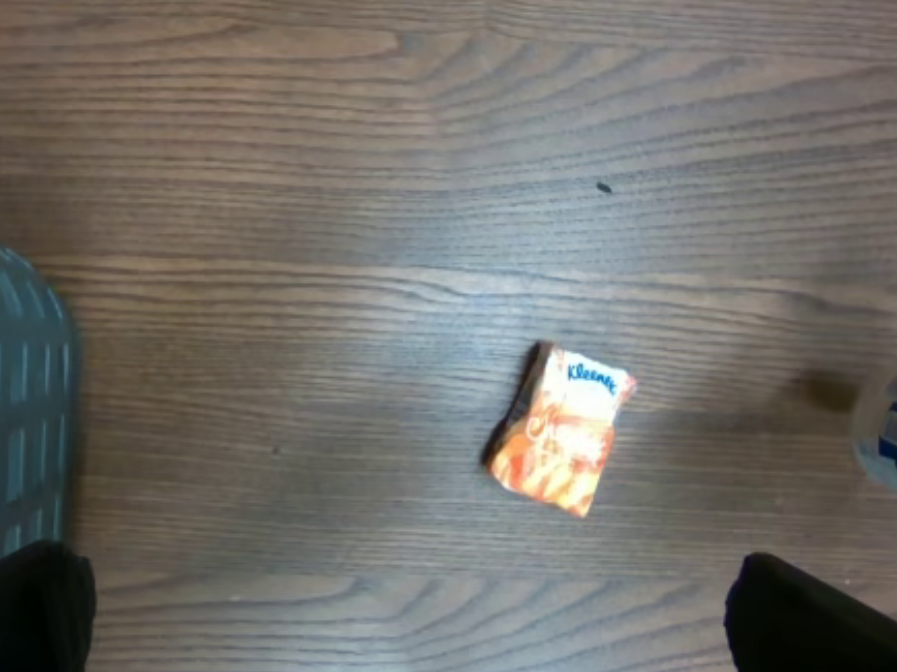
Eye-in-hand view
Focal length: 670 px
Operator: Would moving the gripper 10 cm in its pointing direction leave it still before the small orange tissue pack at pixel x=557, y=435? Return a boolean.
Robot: true
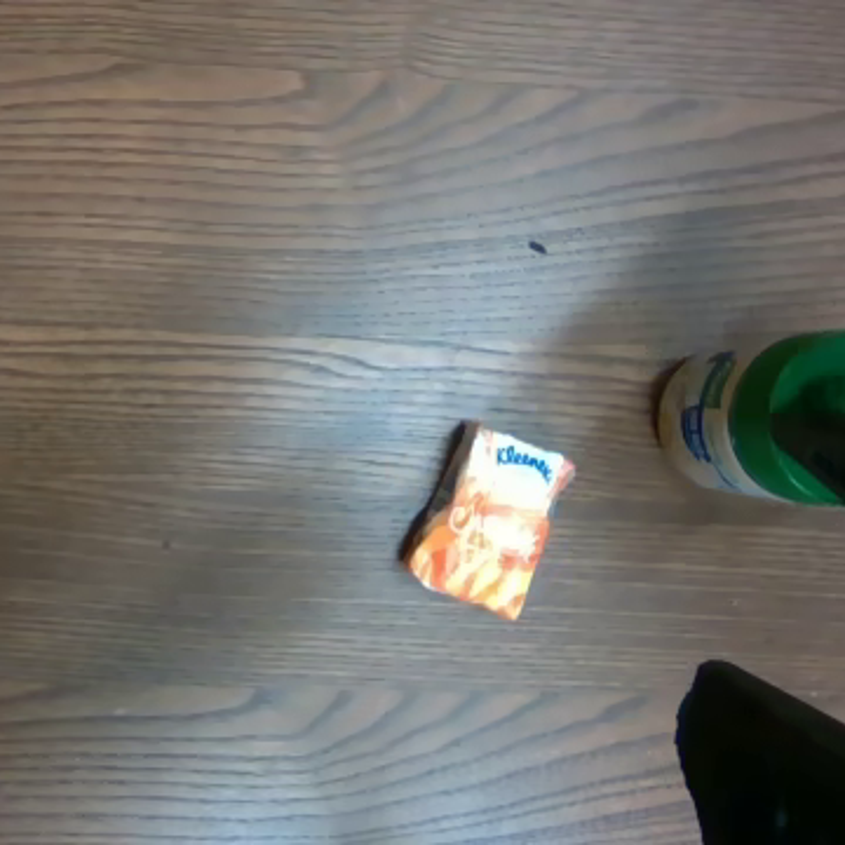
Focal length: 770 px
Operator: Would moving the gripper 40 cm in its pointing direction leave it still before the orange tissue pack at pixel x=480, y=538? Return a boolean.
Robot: false
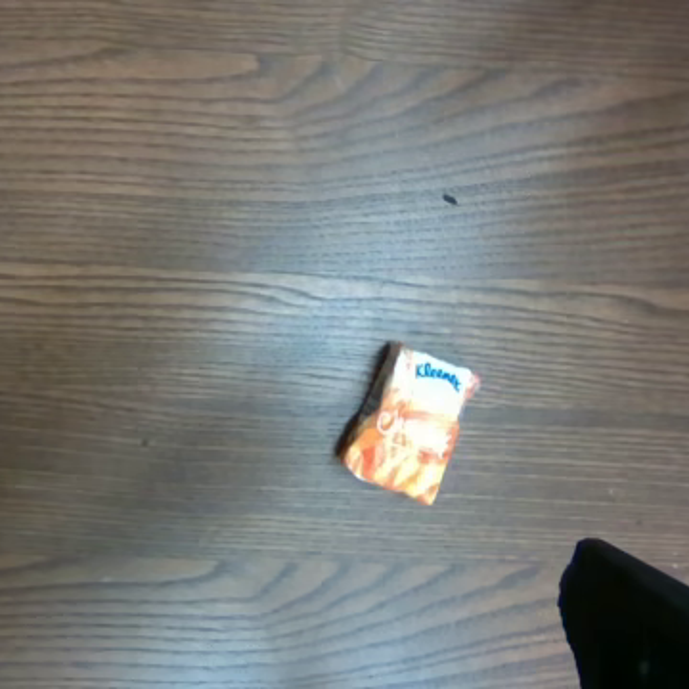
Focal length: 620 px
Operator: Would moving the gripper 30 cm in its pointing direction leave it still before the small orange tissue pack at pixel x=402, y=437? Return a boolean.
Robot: false
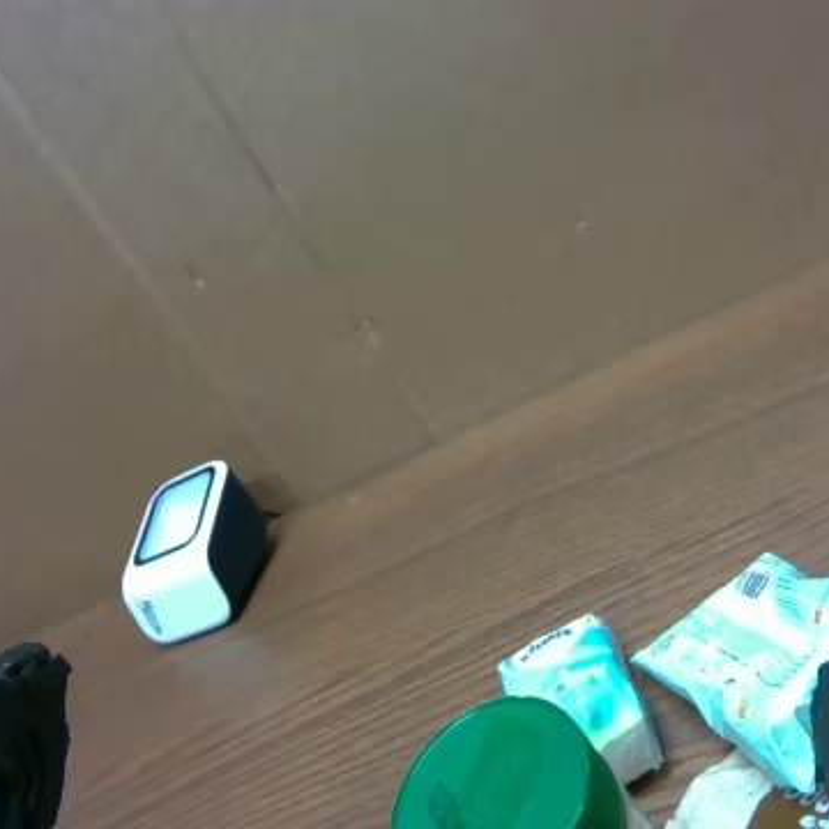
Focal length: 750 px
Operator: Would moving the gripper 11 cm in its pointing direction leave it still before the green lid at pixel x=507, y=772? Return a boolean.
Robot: false
